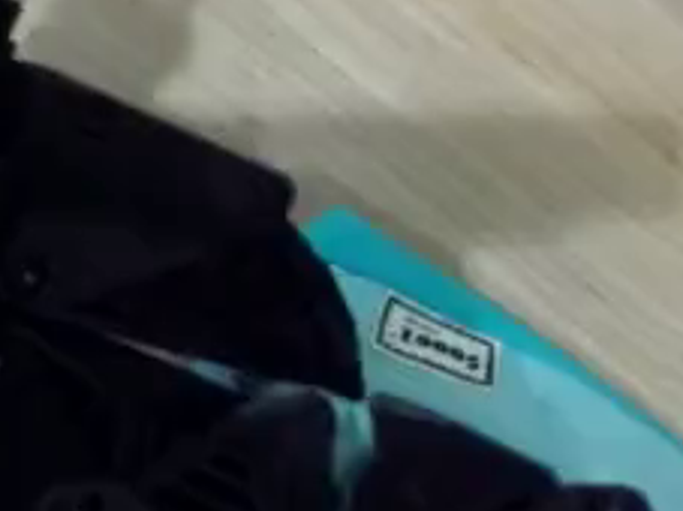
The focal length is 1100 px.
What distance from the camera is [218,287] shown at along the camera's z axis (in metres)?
0.212

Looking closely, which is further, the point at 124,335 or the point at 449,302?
the point at 449,302

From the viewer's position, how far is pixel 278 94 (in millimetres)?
333

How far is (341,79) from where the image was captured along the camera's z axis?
334 millimetres

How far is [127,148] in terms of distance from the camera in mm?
195

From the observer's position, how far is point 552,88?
13.35 inches

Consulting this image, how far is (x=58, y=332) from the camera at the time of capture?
19.7 cm

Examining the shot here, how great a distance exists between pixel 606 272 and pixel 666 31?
2.95 inches

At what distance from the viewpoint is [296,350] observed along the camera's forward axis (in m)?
0.230

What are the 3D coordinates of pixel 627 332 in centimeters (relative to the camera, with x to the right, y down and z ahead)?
(8.9, 2.4, 34.3)

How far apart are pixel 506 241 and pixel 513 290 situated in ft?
0.049

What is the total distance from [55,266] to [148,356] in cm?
2.8

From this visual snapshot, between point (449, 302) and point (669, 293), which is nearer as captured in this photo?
point (449, 302)

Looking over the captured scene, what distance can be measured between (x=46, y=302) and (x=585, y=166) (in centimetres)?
19.7

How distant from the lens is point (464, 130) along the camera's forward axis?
337mm

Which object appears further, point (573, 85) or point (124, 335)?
point (573, 85)

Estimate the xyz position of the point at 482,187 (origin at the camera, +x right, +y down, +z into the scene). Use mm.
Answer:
(43, -20, 338)

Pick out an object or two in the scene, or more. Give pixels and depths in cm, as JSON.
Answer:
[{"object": "small white label", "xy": [437, 347], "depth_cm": 28.1}]
